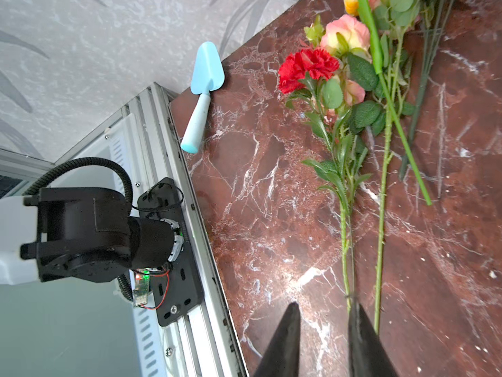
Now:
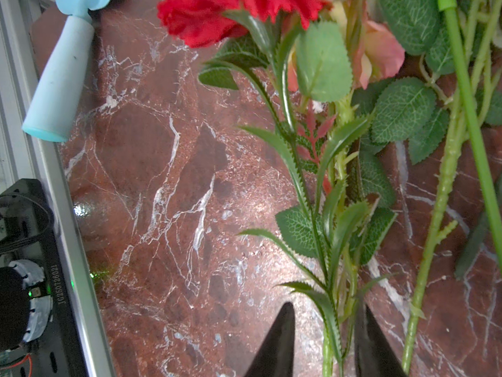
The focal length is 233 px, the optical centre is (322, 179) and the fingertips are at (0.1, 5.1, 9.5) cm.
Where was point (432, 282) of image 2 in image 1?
[390, 185]
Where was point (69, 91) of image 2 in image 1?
[201, 127]
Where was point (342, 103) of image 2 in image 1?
[340, 109]
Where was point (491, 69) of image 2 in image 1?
[400, 93]
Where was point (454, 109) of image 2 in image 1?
[387, 109]
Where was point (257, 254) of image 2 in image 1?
[303, 191]
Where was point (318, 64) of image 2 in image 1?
[330, 93]
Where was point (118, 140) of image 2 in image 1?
[223, 150]
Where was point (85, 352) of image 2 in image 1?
[200, 269]
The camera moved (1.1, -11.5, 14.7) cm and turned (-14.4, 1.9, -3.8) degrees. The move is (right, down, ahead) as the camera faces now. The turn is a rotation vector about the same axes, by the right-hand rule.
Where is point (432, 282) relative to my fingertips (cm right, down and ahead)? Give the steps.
Match in image 1: (390, 185)
Lens distortion: small
Without the rotation = (390, 185) rotated by (14.4, -1.9, 3.8) degrees = (385, 130)
Shift in y = 130 − 282 = -152 px
Pixels from centre = 130 − 179 = -49 px
Depth = (focal length × move down − pixels from centre × move ahead) ÷ shift = (233 × (-11.5) − (-49) × 14.7) ÷ (-152) = (-2679.5 − (-720.3)) ÷ (-152) = -1959.2 ÷ (-152) = 12.9 cm
Right of the camera ≈ 6.1 cm
Down from the camera ≈ 5.3 cm
Offset = (right, down, depth) − fingertips = (6.1, 5.3, 12.9) − (0.1, 5.1, 9.5) = (6.0, 0.2, 3.4) cm
Would the fingertips close on that exact spot? no
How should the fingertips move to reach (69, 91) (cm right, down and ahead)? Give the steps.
Match in image 1: (201, 127)
Lens distortion: small
Without the rotation = (201, 127) rotated by (14.4, -1.9, 3.8) degrees = (184, 49)
Shift in x = 184 − 69 = 115 px
Pixels from centre = 184 − 322 = -138 px
Depth = (focal length × move right − pixels from centre × move ahead) ÷ shift = (233 × 1.1 − (-138) × 14.7) ÷ 115 = (256.3 − (-2028.6)) ÷ 115 = 2284.9 ÷ 115 = 19.9 cm
Right of the camera ≈ -21.7 cm
Down from the camera ≈ -7.0 cm
Offset = (right, down, depth) − fingertips = (-21.7, -7.0, 19.9) − (0.1, 5.1, 9.5) = (-21.8, -12.1, 10.4) cm
Would the fingertips close on that exact spot? no
